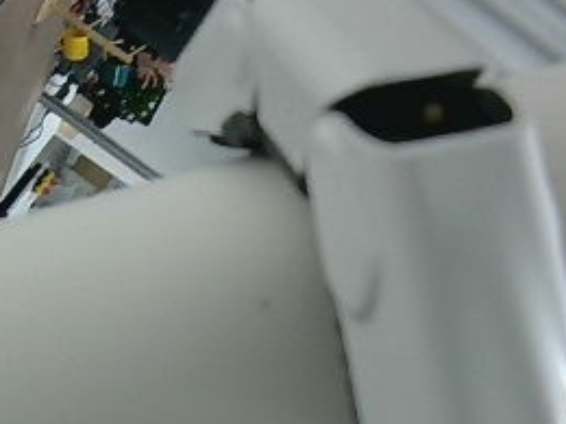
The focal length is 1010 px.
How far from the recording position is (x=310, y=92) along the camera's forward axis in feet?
0.31

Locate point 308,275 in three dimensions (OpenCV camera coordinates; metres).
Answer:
(0.002, 0.006, 0.103)

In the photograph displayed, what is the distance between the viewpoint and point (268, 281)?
0.10 m

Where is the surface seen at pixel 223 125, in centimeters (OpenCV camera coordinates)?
(-0.7, -1.0, 12.0)

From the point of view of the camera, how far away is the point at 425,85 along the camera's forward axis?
9.3 cm

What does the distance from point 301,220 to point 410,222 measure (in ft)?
0.08

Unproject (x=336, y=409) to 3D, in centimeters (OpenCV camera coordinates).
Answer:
(0.5, 1.9, 10.0)

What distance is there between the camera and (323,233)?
0.09 meters

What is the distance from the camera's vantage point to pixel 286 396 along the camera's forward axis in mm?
100

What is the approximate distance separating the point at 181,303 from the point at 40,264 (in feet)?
0.06

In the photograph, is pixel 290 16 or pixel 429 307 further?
pixel 290 16

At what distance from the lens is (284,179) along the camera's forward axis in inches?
4.39

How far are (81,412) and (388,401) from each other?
1.30 inches

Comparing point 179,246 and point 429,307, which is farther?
point 179,246

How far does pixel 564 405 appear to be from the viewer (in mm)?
83

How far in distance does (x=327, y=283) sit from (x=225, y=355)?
0.041ft

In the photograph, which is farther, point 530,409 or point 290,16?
point 290,16

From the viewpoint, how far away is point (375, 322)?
0.284 ft

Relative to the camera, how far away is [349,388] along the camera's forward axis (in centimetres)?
9.9

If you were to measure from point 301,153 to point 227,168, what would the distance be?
2.1 centimetres
